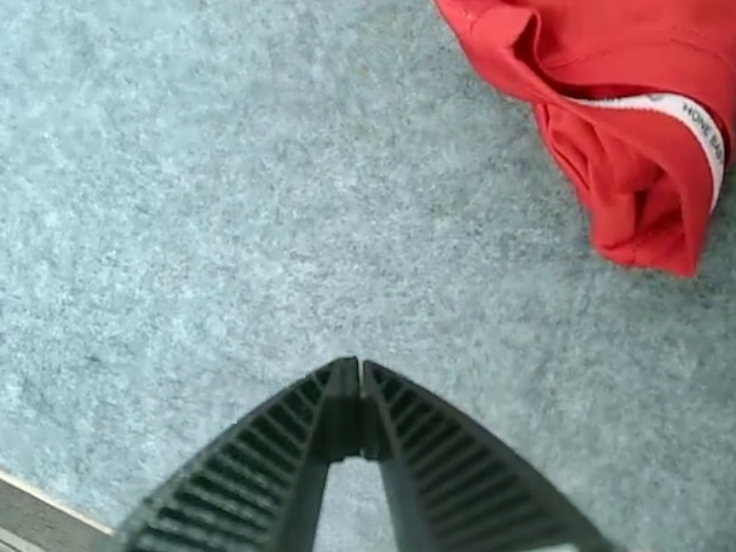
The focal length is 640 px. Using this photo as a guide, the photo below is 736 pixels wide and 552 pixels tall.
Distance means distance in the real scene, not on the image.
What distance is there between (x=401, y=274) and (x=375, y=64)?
0.318 ft

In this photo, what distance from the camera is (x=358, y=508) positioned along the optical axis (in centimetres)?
29.0

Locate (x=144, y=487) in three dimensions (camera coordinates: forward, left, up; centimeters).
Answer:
(32.7, 11.0, -10.5)

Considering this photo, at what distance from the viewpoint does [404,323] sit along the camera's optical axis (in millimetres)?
286

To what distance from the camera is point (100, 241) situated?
341 millimetres

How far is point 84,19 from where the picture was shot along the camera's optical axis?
350mm

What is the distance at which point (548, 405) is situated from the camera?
0.867 feet

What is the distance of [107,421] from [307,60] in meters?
0.206

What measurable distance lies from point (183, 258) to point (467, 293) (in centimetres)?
14.4

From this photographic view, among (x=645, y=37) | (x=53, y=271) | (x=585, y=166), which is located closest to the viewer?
(x=645, y=37)

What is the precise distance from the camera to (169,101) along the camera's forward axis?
1.085ft

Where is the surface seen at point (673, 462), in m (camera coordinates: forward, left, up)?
(0.247, -0.118, -0.072)

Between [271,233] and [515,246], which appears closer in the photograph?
[515,246]

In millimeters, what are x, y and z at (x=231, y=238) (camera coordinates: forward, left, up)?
(316, 66, 18)

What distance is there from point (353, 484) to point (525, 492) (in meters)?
0.213

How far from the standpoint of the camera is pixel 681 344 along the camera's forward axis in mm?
248

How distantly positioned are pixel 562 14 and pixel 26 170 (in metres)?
0.290

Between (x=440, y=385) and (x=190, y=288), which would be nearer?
(x=440, y=385)

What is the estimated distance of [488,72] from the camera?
222mm

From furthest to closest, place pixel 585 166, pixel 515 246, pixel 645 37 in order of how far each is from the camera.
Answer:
pixel 515 246
pixel 585 166
pixel 645 37

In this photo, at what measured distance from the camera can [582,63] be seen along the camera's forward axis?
221 mm

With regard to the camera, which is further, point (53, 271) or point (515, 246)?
point (53, 271)

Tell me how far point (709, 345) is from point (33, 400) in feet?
1.078
